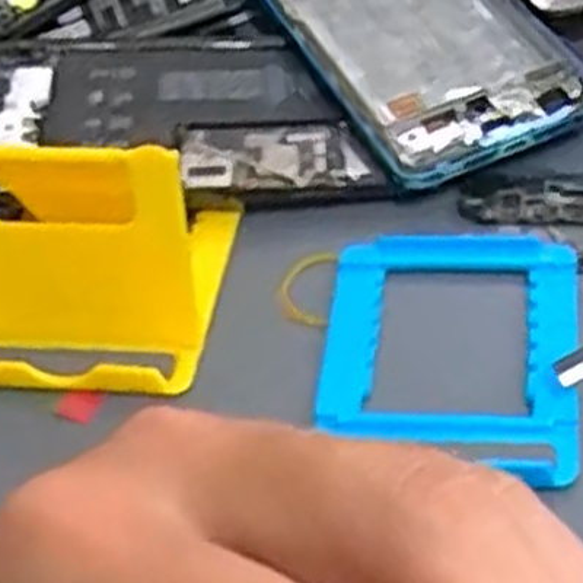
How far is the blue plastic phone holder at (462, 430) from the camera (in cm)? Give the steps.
Endpoints: (314, 399), (579, 401)
Physical size ≈ 7.4 cm
Apparent size = sqrt((579 - 314)^2 + (401 - 399)^2) = 265 px
Focal length ≈ 1130 px
Depth = focal length * physical size / apparent size = 1130 * 7.4 / 265 = 31.6 cm
